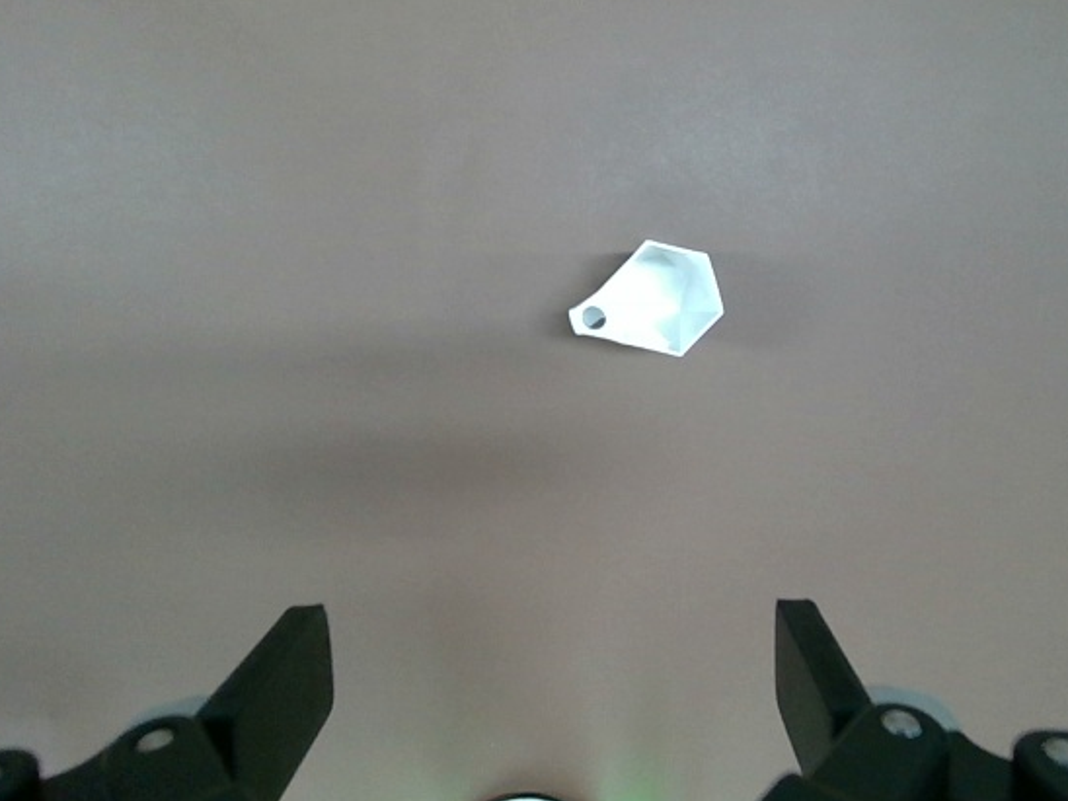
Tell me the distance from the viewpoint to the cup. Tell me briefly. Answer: 61.6 cm from the camera.
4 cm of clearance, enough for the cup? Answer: no
